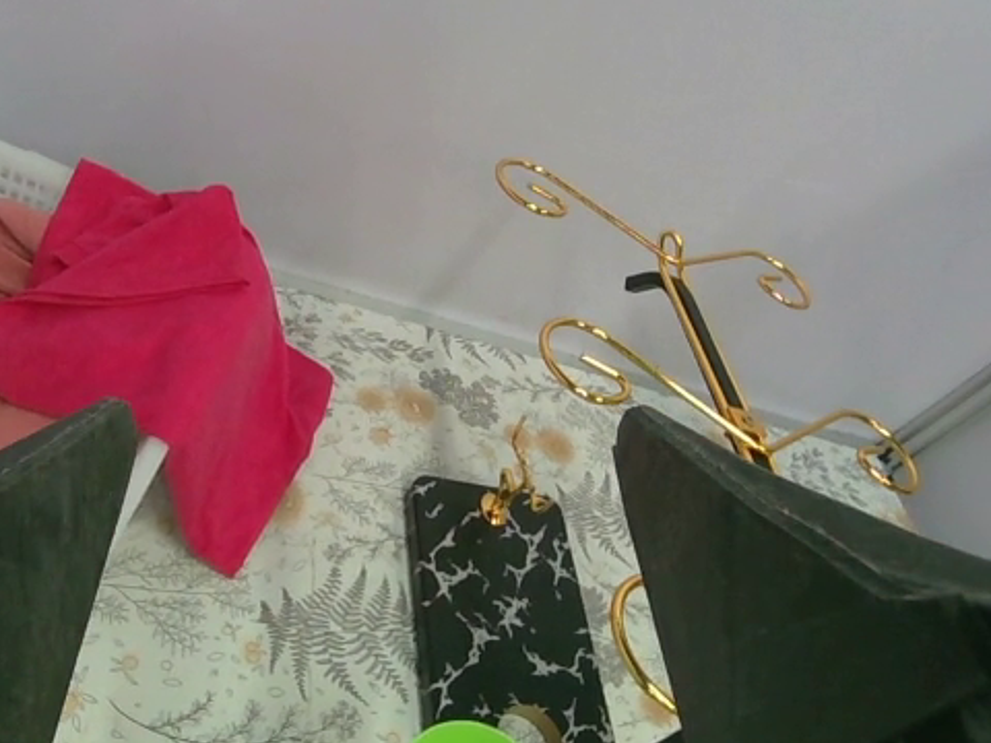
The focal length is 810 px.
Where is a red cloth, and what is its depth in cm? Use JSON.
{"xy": [147, 308], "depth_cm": 55.0}
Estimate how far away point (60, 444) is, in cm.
11.9
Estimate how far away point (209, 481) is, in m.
0.541
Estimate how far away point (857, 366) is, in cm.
91.3
